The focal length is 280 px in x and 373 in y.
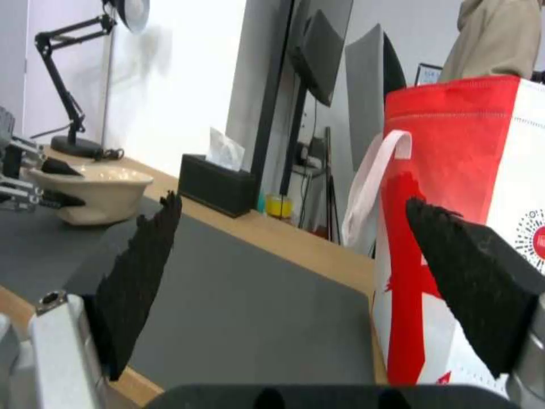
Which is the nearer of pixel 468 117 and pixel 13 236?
pixel 468 117

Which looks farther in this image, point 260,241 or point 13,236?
point 260,241

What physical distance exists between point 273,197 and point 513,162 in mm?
1149

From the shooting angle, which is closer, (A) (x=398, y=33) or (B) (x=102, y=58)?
(B) (x=102, y=58)

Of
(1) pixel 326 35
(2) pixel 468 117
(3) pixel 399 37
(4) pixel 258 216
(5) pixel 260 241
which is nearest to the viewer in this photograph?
(2) pixel 468 117

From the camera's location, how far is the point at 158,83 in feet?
3.31

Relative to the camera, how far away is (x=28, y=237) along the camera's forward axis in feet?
1.39

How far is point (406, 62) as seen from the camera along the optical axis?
2.73m

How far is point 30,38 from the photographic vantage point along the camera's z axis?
1159mm

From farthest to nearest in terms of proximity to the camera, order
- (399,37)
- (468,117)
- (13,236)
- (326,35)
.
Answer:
(399,37)
(326,35)
(13,236)
(468,117)

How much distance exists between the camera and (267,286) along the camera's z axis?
1.695 ft

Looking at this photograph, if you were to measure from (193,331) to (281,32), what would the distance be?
92.2cm

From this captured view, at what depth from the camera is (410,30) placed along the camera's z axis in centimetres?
268.6

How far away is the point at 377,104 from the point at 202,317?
1540 millimetres

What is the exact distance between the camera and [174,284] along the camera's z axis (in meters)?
0.44

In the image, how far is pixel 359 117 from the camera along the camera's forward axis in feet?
6.14

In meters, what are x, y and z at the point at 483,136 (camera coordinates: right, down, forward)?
(0.178, -0.043, 0.231)

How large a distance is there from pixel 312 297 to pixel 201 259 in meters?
0.22

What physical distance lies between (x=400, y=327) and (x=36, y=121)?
5.061ft

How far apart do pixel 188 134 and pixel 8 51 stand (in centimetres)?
86.4

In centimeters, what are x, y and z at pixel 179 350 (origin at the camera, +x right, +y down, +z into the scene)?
(-11.7, 13.6, 33.8)

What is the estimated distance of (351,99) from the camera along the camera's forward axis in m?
1.95

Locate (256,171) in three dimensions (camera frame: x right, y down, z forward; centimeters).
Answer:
(-7.0, -10.0, 113.8)
